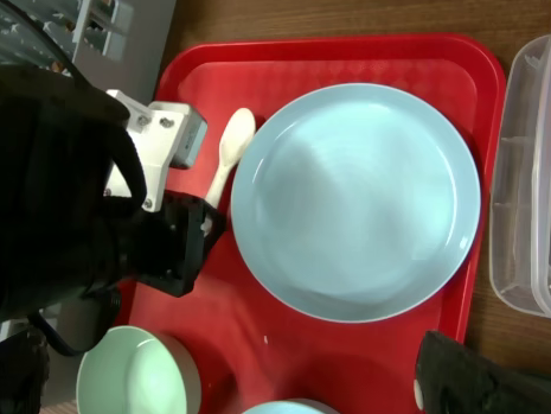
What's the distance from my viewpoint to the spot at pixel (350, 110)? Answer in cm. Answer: It's about 32.3 centimeters away.
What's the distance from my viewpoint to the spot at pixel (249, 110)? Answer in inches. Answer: About 13.8 inches from the camera.
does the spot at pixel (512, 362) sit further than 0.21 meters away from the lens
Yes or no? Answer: yes
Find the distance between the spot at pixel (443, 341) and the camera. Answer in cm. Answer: Close to 9.0 centimeters.
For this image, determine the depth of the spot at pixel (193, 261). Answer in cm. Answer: That's 25.0 centimeters.
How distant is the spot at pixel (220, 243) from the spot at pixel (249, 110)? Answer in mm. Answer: Looks like 124 millimeters.
